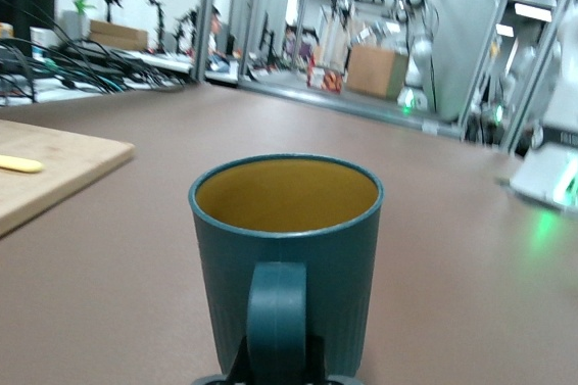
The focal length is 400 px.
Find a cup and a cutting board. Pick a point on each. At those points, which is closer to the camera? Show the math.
Cup: pixel (286, 223), depth ≈ 20.1 cm
Cutting board: pixel (11, 197), depth ≈ 32.5 cm
Compare the depths: 20.1 < 32.5
Closer to the camera: cup
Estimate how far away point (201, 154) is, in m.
0.616
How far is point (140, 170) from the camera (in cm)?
49.6
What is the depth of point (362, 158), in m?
0.815
